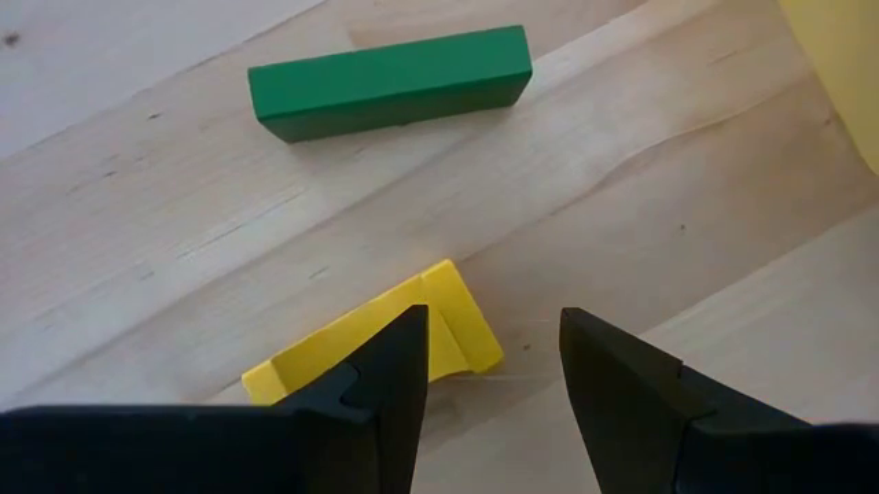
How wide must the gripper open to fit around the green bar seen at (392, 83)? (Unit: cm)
I'd estimate 2.4 cm.
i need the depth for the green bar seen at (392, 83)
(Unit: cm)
The green bar seen at (392, 83) sits about 11.9 cm away.
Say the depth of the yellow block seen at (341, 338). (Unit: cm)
Somewhere near 12.2 cm.
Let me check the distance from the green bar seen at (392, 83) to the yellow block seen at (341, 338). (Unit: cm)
Looks like 7.1 cm.
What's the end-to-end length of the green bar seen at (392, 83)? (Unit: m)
Roughly 0.075 m at its longest.
